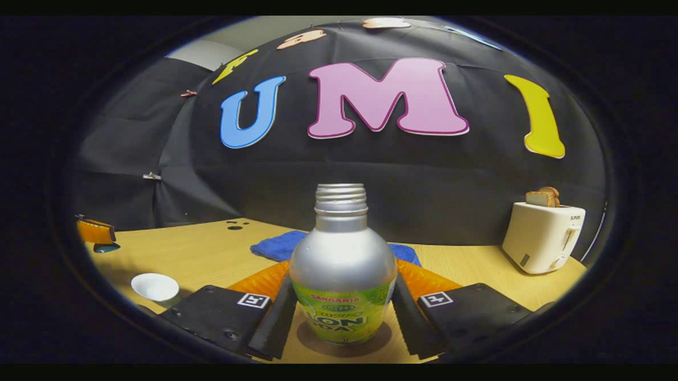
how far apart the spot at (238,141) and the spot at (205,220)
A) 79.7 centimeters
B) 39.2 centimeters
B)
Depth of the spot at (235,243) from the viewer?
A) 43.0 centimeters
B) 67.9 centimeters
A)
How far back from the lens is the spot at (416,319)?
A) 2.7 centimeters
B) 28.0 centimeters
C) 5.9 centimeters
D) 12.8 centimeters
C)
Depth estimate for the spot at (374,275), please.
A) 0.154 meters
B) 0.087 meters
B)
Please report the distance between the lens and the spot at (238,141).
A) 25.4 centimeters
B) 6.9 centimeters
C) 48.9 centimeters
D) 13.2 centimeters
C)
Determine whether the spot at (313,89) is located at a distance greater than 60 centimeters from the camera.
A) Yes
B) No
B)
